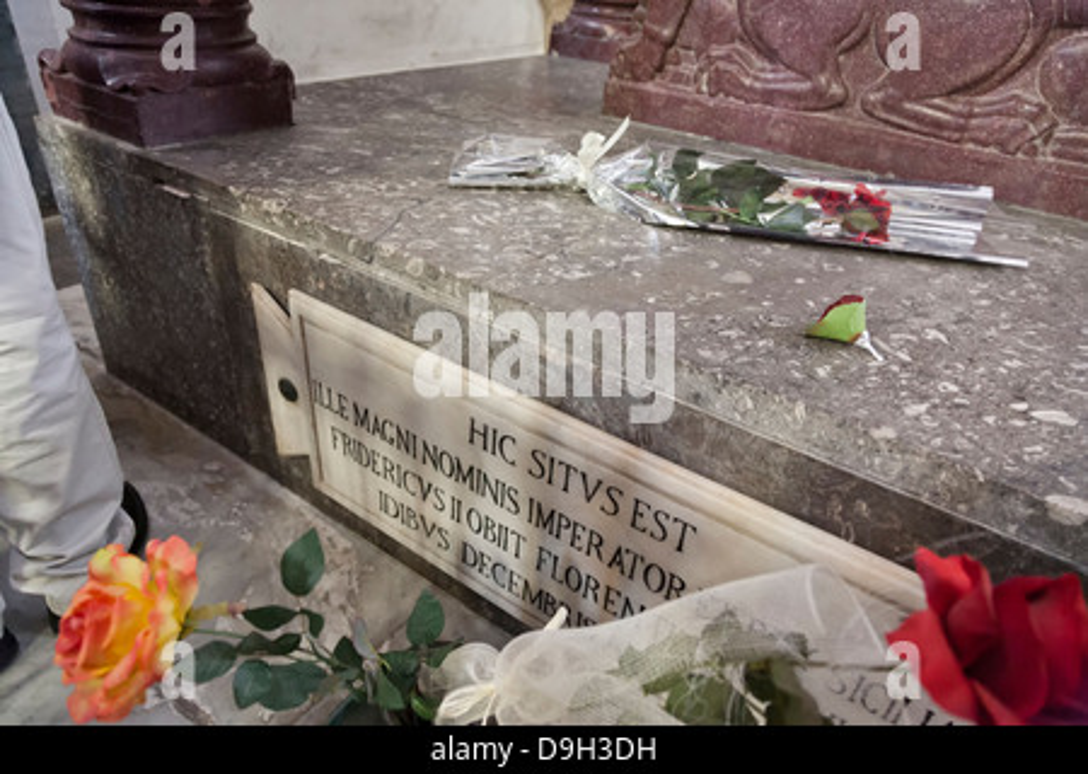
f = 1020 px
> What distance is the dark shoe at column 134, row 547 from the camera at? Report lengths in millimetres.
about 1026 mm
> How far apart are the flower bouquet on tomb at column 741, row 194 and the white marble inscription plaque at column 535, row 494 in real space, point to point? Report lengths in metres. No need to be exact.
about 0.37 m
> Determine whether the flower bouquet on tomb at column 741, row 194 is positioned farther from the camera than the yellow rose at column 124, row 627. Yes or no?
yes
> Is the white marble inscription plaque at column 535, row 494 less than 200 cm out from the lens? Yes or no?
yes
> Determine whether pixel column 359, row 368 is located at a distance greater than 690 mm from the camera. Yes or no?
yes
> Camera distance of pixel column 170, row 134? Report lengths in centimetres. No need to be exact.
about 114 cm
